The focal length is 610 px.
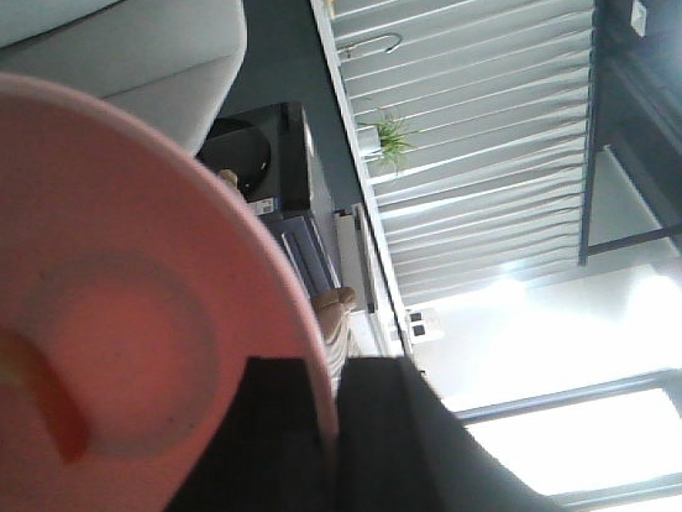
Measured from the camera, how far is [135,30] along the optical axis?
3.231ft

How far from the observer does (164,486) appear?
15.2cm

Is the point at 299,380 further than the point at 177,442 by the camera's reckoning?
No

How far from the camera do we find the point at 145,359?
0.156m

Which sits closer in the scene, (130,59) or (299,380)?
(299,380)

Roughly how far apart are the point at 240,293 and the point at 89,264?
0.043 meters

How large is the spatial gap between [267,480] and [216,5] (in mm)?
1074

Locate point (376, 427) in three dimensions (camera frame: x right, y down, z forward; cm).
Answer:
(0.5, 2.6, 9.3)

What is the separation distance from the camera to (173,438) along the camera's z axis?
6.16 inches

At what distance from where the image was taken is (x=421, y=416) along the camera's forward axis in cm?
9.3

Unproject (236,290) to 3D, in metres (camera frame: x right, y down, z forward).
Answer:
(-0.024, 0.008, 0.137)

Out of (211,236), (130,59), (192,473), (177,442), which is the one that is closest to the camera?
(192,473)

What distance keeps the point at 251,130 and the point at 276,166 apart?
0.232m

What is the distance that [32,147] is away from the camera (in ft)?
0.408

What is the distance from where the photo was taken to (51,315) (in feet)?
0.511

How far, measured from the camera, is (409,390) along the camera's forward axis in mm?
101

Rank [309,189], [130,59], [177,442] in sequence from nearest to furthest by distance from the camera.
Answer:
[177,442] → [130,59] → [309,189]

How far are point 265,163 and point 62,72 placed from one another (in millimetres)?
1079

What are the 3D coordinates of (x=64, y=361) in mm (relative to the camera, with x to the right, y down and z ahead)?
(-72, 28, 158)

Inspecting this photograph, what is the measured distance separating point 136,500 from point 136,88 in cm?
98.3

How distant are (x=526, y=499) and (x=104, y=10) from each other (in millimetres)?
1071

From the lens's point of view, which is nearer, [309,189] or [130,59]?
[130,59]

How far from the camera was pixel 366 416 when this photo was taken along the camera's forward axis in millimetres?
96
